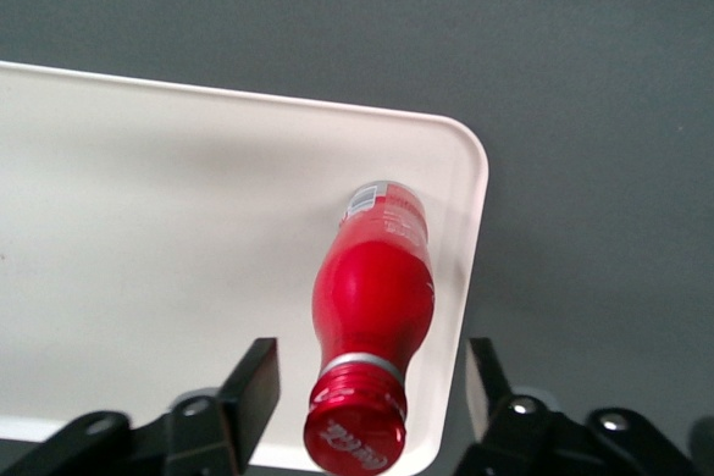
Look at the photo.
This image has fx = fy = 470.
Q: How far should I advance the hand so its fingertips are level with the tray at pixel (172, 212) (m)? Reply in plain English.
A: The forward distance from the fingertips along the gripper's axis to the tray at pixel (172, 212) is 0.143m.
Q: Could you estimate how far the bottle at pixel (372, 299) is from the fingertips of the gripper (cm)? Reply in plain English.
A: Straight-line range from the fingertips to the bottle at pixel (372, 299): 2.0cm.
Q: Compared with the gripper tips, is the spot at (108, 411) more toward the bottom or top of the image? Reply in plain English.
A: The spot at (108, 411) is nearer the bottom of the image than the gripper tips.
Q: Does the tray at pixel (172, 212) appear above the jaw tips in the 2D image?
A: Yes.
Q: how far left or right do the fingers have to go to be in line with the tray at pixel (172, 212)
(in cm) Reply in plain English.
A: Measured left/right from the fingertips, the tray at pixel (172, 212) sits 13.1cm to the left.
